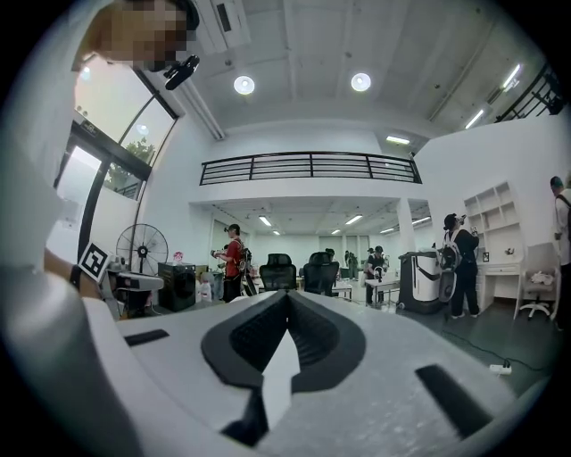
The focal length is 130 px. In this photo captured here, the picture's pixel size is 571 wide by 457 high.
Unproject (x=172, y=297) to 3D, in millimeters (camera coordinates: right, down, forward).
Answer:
(-2052, 1306, 1818)

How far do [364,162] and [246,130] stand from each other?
12.176ft

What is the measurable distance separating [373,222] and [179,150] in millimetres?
7411

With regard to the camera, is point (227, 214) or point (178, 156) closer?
point (178, 156)

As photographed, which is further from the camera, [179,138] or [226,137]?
[226,137]

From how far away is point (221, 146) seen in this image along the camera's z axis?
148.66 inches

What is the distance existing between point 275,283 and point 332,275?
0.745m

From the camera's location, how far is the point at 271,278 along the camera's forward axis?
1.566 meters

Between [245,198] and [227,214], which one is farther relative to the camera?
[227,214]

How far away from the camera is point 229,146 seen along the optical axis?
3722mm

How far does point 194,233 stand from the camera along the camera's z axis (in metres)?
3.417

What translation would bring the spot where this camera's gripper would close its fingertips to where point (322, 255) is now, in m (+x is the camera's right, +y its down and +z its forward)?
(0.460, 0.334, 1.543)

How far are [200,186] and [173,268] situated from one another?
227.9cm

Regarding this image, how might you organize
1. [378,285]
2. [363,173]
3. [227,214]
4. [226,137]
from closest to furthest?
[378,285] < [363,173] < [226,137] < [227,214]

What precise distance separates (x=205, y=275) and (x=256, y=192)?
2.692 meters

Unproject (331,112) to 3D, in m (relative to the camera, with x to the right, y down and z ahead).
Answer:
(1.397, -3.512, 3.377)

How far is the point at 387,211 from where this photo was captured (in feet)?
12.568

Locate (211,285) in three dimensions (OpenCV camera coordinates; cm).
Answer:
(-199.0, 159.8, 314.3)

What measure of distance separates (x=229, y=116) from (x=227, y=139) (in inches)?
35.84

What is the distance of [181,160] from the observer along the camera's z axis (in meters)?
2.768

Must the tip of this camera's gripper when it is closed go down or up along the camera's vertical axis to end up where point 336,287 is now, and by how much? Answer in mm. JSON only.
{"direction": "down", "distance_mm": 1182}

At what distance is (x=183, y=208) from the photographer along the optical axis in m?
2.979

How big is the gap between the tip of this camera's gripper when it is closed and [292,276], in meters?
1.712

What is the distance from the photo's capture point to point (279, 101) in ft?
11.750

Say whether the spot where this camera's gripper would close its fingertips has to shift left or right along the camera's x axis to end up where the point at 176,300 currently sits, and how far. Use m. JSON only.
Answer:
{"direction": "left", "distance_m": 2.017}

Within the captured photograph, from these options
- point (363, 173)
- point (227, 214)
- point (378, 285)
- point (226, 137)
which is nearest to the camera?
point (378, 285)

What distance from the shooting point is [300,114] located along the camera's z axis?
345.5 centimetres
